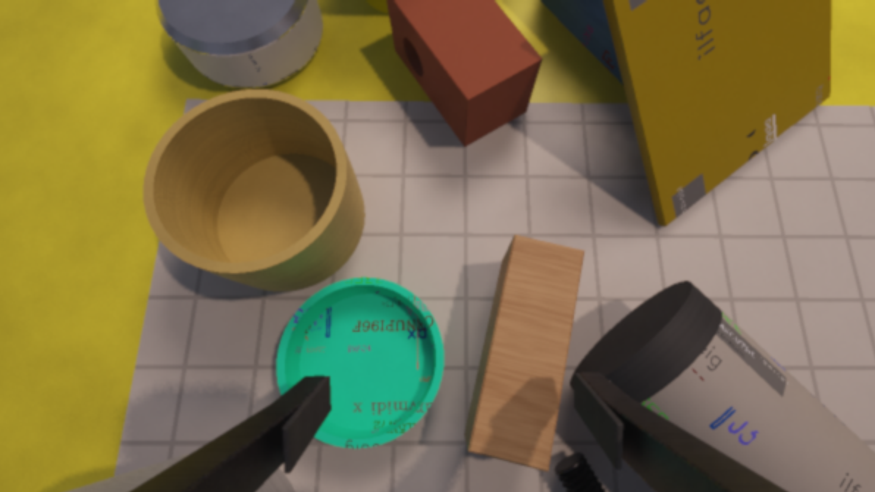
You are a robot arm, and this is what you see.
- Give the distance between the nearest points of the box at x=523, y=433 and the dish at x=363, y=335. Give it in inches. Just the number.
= 0.7
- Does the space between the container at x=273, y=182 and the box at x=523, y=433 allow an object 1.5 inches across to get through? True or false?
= True
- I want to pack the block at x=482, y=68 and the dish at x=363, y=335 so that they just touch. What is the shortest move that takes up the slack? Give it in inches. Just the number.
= 3.6
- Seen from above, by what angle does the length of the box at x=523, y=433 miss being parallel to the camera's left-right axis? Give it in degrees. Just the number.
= 76
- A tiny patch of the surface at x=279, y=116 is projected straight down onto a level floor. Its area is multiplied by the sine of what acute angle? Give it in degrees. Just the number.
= 1
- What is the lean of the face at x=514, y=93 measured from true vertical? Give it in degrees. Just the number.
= 0
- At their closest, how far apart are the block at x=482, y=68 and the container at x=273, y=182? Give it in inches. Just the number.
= 2.4
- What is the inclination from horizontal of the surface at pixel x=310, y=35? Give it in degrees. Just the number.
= 90
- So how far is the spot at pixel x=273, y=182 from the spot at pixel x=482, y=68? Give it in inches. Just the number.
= 5.1
